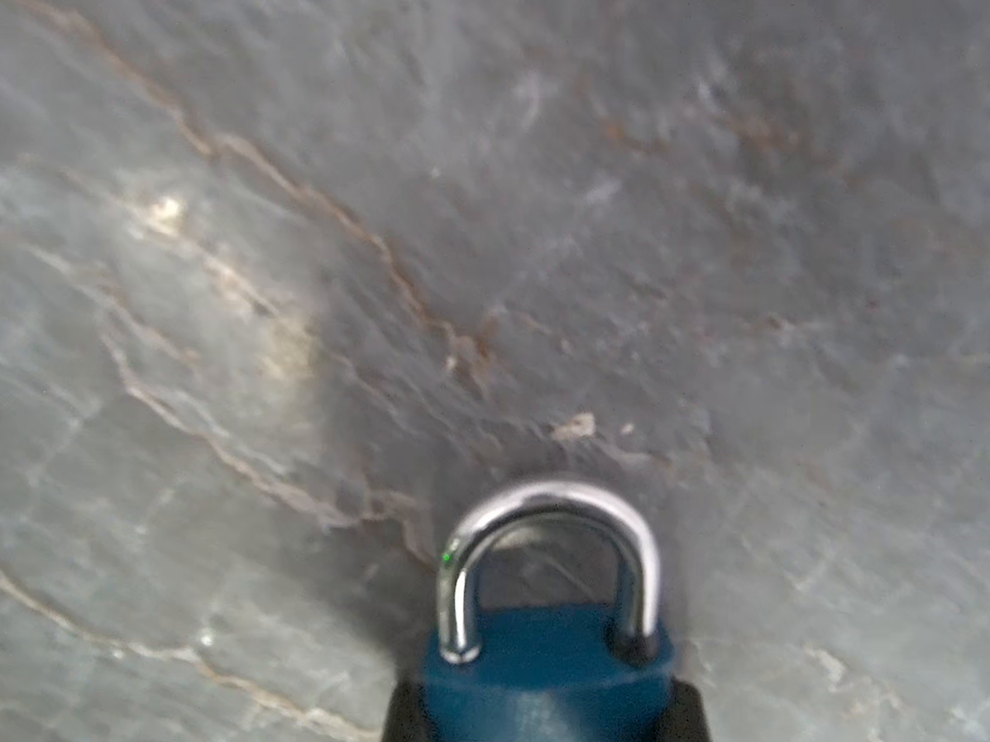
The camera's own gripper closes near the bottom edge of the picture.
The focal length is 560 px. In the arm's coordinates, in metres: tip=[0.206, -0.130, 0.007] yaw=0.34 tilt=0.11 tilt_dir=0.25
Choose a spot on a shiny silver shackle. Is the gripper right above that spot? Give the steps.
Shiny silver shackle: at (542, 498)
Spot straight below the gripper: (524, 725)
Offset right in the picture ≈ 0.004 m
Offset up in the picture ≈ 0.040 m
Picture right, in the arm's axes = (cos(yaw), sin(yaw)) = (cos(0.34), sin(0.34)) = (0.943, 0.333)
Picture up, in the arm's axes = (-sin(yaw), cos(yaw)) = (-0.333, 0.943)
Move = offset right × picture right + offset up × picture up = 0.004 × (0.943, 0.333) + 0.040 × (-0.333, 0.943) = (-0.010, 0.039) m
Target = tip + move = (0.206, -0.130) + (-0.010, 0.039) = (0.196, -0.091) m
Distance to move = √((-0.010)² + 0.039²) = 0.040 m
Lined up (within 0.02 m)? 0.040 ≥ 0.02, so no
